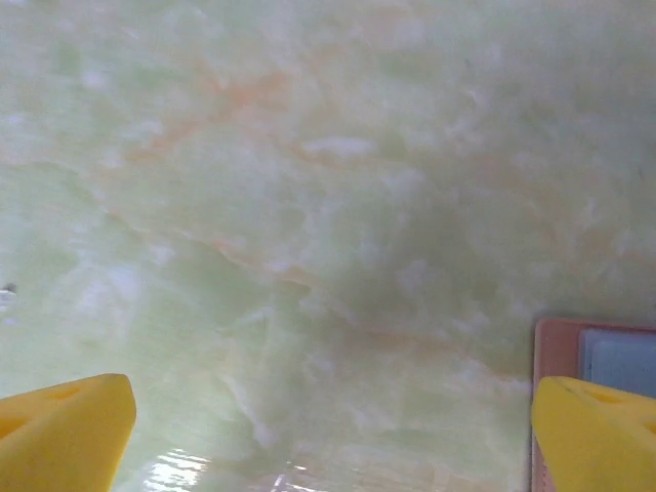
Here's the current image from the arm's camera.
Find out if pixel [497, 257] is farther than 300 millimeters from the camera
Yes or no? No.
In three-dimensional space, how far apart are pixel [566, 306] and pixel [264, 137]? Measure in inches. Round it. Measured point to point, pixel [566, 306] and pixel [264, 137] are 6 inches apart.
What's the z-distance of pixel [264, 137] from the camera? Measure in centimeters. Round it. In camera coordinates, pixel [264, 137] has a depth of 17 centimeters.
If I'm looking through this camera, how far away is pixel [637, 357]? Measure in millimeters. Measured from the camera, pixel [637, 357] is 161 millimeters away.
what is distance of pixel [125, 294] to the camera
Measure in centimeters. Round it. Measured from the camera, pixel [125, 294] is 16 centimeters away.
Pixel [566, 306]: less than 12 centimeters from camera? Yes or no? No.
